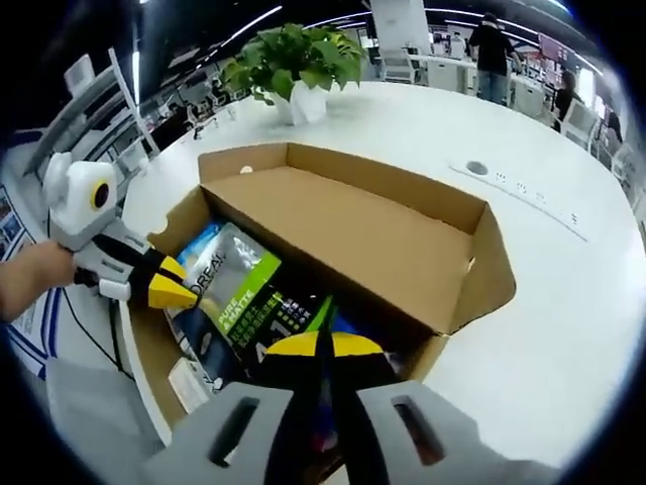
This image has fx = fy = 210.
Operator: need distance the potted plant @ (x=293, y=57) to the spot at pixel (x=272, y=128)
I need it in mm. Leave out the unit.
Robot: 249
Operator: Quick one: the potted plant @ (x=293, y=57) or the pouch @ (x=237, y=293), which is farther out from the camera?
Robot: potted plant
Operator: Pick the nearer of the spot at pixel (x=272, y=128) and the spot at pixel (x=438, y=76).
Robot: spot at pixel (x=272, y=128)
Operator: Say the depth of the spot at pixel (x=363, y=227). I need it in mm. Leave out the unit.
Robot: 168
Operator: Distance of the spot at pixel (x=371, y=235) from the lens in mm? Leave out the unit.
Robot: 158
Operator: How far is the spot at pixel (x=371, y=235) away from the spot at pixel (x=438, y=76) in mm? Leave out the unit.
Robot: 3008
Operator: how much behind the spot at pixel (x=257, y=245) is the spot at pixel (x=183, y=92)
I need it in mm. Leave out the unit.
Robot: 3758
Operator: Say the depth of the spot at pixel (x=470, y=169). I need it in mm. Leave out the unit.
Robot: 271
